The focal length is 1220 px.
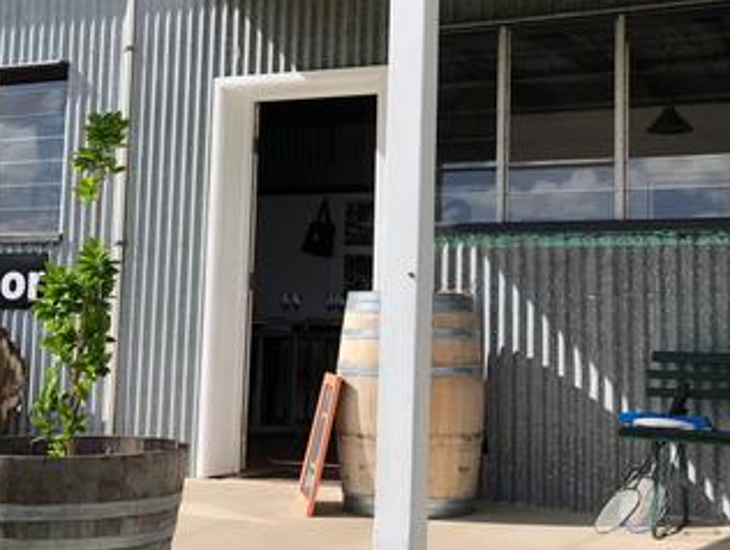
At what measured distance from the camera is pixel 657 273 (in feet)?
18.4

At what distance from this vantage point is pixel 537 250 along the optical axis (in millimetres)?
5897

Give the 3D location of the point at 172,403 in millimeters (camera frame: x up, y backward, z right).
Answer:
(-703, -6857, -1063)

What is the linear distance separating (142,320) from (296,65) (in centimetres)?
168

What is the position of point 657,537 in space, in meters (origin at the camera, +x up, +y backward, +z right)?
(-1.09, -5.14, 1.22)

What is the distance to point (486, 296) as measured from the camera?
6035 millimetres

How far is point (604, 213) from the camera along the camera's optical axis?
5.78 m

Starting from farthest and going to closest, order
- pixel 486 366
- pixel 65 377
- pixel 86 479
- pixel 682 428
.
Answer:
pixel 65 377
pixel 486 366
pixel 682 428
pixel 86 479

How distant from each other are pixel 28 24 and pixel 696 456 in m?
4.81

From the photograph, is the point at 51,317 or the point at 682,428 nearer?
the point at 51,317

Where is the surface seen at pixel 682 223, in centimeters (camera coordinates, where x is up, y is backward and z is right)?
(24, -554, 146)

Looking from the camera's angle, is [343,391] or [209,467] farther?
[209,467]

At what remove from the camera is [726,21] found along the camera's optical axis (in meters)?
5.54

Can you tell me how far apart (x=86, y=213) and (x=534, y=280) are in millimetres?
2814

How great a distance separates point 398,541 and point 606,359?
2.78m

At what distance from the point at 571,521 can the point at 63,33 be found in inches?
168

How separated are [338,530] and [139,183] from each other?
2.66 metres

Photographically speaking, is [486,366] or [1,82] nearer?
[486,366]

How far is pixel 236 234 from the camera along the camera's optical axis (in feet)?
22.4

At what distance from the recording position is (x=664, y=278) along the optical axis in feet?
18.3

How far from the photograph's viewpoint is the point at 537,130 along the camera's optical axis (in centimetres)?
597

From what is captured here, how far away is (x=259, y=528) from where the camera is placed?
5.30 metres

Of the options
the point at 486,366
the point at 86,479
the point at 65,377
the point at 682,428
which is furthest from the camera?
the point at 65,377
